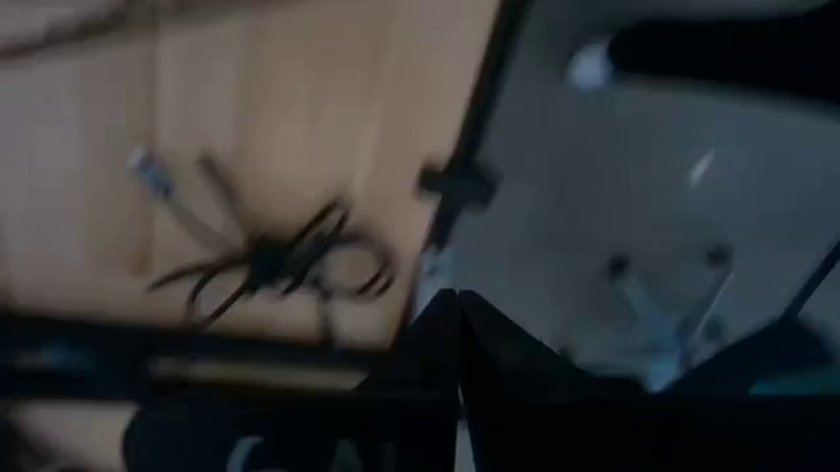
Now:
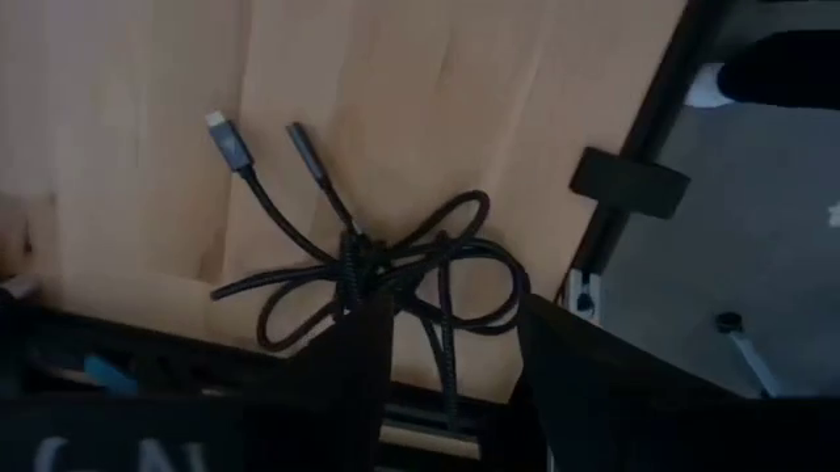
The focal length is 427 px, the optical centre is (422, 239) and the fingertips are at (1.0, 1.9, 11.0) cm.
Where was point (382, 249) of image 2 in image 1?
[279, 244]
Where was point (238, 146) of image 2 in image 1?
[158, 179]
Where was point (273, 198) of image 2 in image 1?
[190, 211]
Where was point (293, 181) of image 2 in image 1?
[204, 198]
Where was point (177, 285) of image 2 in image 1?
[116, 280]
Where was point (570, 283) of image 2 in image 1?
[423, 257]
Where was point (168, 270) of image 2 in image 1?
[107, 270]
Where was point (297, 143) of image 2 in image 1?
[205, 172]
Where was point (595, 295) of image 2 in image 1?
[445, 262]
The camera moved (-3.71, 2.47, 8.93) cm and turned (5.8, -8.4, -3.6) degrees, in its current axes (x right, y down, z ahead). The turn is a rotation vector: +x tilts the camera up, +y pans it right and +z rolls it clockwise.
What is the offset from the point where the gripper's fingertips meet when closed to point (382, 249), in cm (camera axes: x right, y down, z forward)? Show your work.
Same point in image 1: (279, 244)
Lens distortion: small
Without the rotation = (279, 244) rotated by (-5.8, 8.4, 3.6) degrees = (344, 280)
Shift in x = 344 - 382 = -38 px
Pixels from centre = 344 - 422 = -78 px
Depth = (focal length · move right - pixels from centre · move ahead) / shift = (427 · (-3.71) - (-78) · 8.93) / (-38) = (-1584.17 - (-696.54)) / (-38) = -887.63 / (-38) = 23.4 cm
Right of the camera = (x - centre x) · depth / focal length = (382 - 422) · 23.4 / 427 = -2.2 cm
Down from the camera = (y - centre y) · depth / focal length = (249 - 239) · 23.4 / 427 = 0.5 cm
From the fingertips = (right, down, depth) - fingertips = (-2.2, 0.5, 23.4) - (1.0, 1.9, 11.0) = (-3.2, -1.4, 12.4) cm
Is that point where the fingertips would close? no
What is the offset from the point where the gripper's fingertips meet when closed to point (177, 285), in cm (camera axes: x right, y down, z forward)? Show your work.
Same point in image 1: (116, 280)
Lens distortion: small, but the shift is too small to rely on once the turn is undone
Depth ≈ 25.8 cm
Right of the camera ≈ -15.0 cm
Down from the camera ≈ 2.8 cm
From the fingertips = (right, down, depth) - fingertips = (-15.0, 2.8, 25.8) - (1.0, 1.9, 11.0) = (-16.0, 0.9, 14.8) cm
Is that point where the fingertips would close? no
